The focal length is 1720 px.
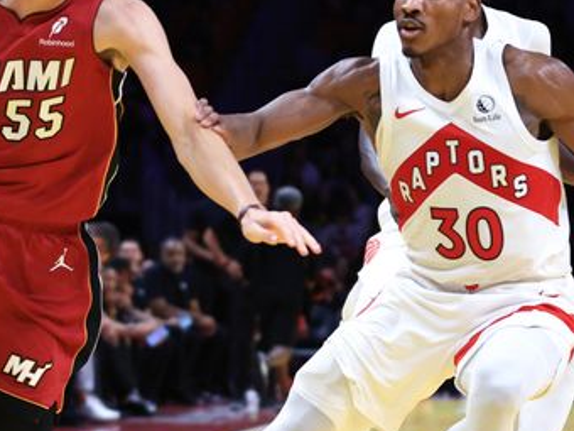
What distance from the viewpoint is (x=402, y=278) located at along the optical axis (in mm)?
5098

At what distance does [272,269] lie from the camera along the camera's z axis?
14817 millimetres

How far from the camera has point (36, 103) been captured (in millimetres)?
4523

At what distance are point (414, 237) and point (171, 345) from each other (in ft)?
35.0

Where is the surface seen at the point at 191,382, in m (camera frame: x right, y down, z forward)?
(-0.90, 1.57, 16.17)

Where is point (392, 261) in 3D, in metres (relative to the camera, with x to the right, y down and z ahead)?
(0.34, 0.15, 5.62)

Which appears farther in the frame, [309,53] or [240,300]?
[309,53]

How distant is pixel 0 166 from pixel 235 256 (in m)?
11.5

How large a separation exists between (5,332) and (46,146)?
0.51 m

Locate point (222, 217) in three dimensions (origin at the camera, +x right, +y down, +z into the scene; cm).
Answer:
(-67, 2, 1775)

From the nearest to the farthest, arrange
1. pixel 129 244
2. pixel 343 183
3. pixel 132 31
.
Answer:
pixel 132 31, pixel 129 244, pixel 343 183

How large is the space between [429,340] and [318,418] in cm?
39

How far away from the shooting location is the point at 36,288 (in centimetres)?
464

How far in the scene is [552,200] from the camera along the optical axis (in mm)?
5010

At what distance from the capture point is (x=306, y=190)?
20.8 m

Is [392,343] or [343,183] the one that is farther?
[343,183]

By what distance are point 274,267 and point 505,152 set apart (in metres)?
9.92

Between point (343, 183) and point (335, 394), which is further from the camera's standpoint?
point (343, 183)

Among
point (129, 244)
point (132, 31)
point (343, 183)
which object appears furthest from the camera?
point (343, 183)

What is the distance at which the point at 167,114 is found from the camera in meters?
4.37

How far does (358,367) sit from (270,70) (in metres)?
18.7

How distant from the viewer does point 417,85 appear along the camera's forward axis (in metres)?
5.00

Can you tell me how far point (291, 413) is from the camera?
496 centimetres
